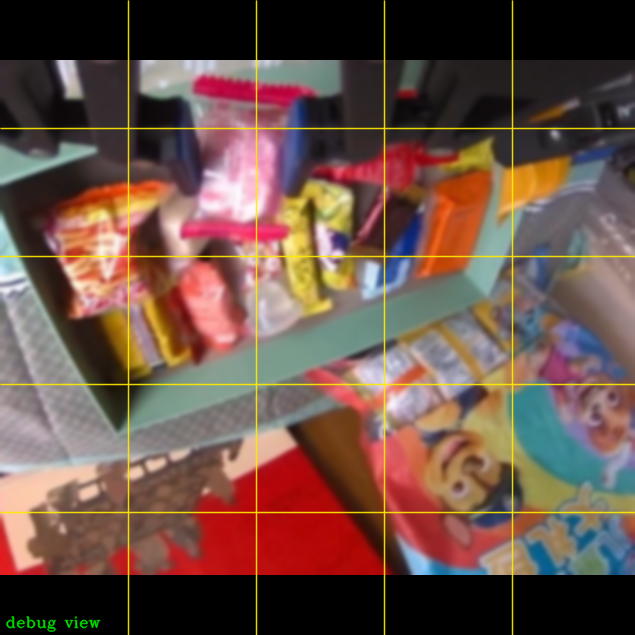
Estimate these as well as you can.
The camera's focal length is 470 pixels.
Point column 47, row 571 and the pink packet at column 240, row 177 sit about 466 mm from each other.
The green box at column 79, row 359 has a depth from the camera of 270 mm.
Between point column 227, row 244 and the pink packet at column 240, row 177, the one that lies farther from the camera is point column 227, row 244.
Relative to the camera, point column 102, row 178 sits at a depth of 233 mm.
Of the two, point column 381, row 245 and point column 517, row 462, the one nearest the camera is point column 381, row 245.
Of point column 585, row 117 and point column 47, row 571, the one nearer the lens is point column 585, row 117.
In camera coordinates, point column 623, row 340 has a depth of 621 mm.
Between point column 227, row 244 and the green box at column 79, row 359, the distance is 129 mm.
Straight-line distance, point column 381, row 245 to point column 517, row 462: 293 mm.
